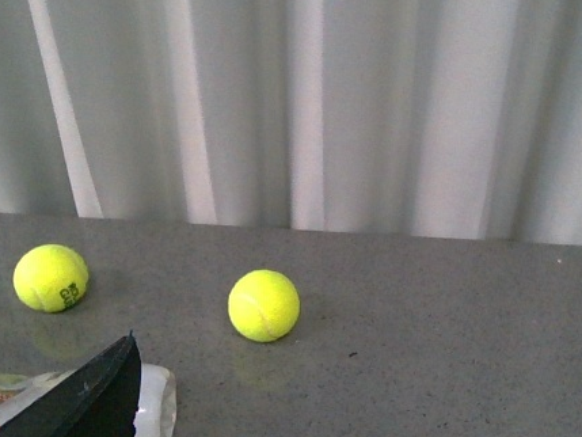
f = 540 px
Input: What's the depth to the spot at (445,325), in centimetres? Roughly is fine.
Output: 54
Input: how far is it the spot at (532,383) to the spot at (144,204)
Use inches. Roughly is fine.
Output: 21
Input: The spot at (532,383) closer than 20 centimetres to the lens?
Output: no
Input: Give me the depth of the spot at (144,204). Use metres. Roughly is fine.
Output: 0.75
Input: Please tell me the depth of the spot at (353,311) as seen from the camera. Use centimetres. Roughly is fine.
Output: 56
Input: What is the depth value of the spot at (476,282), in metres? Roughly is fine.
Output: 0.61
